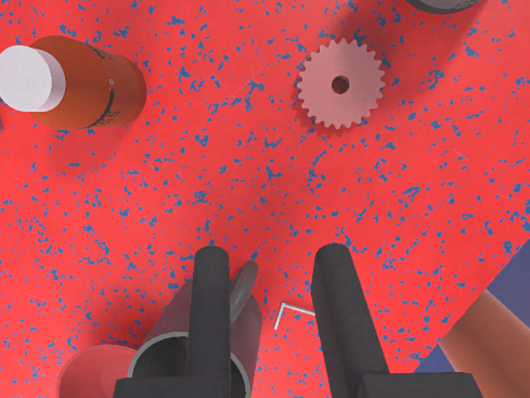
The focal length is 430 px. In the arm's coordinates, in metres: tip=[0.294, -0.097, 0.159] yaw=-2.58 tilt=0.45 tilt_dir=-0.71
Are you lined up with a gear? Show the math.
Gear: pixel (356, 79)
Spot straight below the gripper: (285, 176)
Offset right in the picture ≈ 0.043 m
Offset up in the picture ≈ 0.063 m
Picture right, in the arm's axes = (cos(yaw), sin(yaw)) = (cos(-2.58), sin(-2.58)) = (-0.846, -0.533)
Picture up, in the arm's axes = (-sin(yaw), cos(yaw)) = (0.533, -0.846)
Move = offset right * picture right + offset up * picture up = 0.043 * (-0.846, -0.533) + 0.063 * (0.533, -0.846) = (-0.003, -0.076) m
Goal = tip + move = (0.294, -0.097) + (-0.003, -0.076) = (0.291, -0.173) m
Distance to move = sqrt((-0.003)^2 + (-0.076)^2) = 0.076 m
Lined up (within 0.02 m)? 0.076 >= 0.02, so no
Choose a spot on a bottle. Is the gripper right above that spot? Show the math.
Bottle: pixel (70, 84)
Spot straight below the gripper: (285, 176)
Offset right in the picture ≈ -0.107 m
Offset up in the picture ≈ 0.060 m
Picture right, in the arm's axes = (cos(yaw), sin(yaw)) = (cos(-2.58), sin(-2.58)) = (-0.846, -0.533)
Picture up, in the arm's axes = (-sin(yaw), cos(yaw)) = (0.533, -0.846)
Move = offset right * picture right + offset up * picture up = -0.107 * (-0.846, -0.533) + 0.060 * (0.533, -0.846) = (0.123, 0.006) m
Goal = tip + move = (0.294, -0.097) + (0.123, 0.006) = (0.417, -0.091) m
Distance to move = sqrt(0.123^2 + 0.006^2) = 0.123 m
Lined up (within 0.02 m)? 0.123 >= 0.02, so no
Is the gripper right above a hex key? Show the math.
Hex key: pixel (291, 307)
Spot straight below the gripper: (285, 176)
Offset right in the picture ≈ 0.006 m
Offset up in the picture ≈ -0.099 m
Picture right, in the arm's axes = (cos(yaw), sin(yaw)) = (cos(-2.58), sin(-2.58)) = (-0.846, -0.533)
Picture up, in the arm's axes = (-sin(yaw), cos(yaw)) = (0.533, -0.846)
Move = offset right * picture right + offset up * picture up = 0.006 * (-0.846, -0.533) + (-0.099) * (0.533, -0.846) = (-0.058, 0.081) m
Goal = tip + move = (0.294, -0.097) + (-0.058, 0.081) = (0.236, -0.016) m
Distance to move = sqrt((-0.058)^2 + 0.081^2) = 0.100 m
Lined up (within 0.02 m)? 0.100 >= 0.02, so no
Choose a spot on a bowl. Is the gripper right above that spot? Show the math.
Bowl: pixel (91, 388)
Spot straight below the gripper: (285, 176)
Offset right in the picture ≈ -0.162 m
Offset up in the picture ≈ -0.180 m
Picture right, in the arm's axes = (cos(yaw), sin(yaw)) = (cos(-2.58), sin(-2.58)) = (-0.846, -0.533)
Picture up, in the arm's axes = (-sin(yaw), cos(yaw)) = (0.533, -0.846)
Move = offset right * picture right + offset up * picture up = -0.162 * (-0.846, -0.533) + (-0.180) * (0.533, -0.846) = (0.041, 0.239) m
Goal = tip + move = (0.294, -0.097) + (0.041, 0.239) = (0.335, 0.142) m
Distance to move = sqrt(0.041^2 + 0.239^2) = 0.242 m
Lined up (within 0.02 m)? 0.242 >= 0.02, so no
